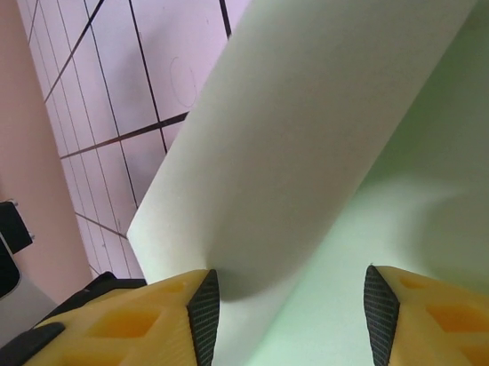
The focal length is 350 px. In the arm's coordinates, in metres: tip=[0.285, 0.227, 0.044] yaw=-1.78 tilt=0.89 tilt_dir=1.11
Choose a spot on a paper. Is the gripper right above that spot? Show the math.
Paper: at (356, 117)
Going straight down, the gripper lands at: (368, 244)
Error right in the picture ≈ 0.009 m, after correcting for the viewing angle (in raw pixels, the point is left of the landing spot)
Error up in the picture ≈ 0.044 m
Picture right, in the arm's axes = (cos(yaw), sin(yaw)) = (cos(-1.78), sin(-1.78)) = (-0.208, -0.978)
Picture up, in the arm's axes = (-sin(yaw), cos(yaw)) = (0.978, -0.208)
Move = error right * picture right + error up * picture up = 0.009 * (-0.208, -0.978) + 0.044 * (0.978, -0.208) = (0.041, -0.018) m
New position = tip + move = (0.285, 0.227) + (0.041, -0.018) = (0.326, 0.209) m
Length of the move = sqrt(0.041^2 + (-0.018)^2) = 0.045 m
Lined up (within 0.02 m)? 0.045 >= 0.02, so no
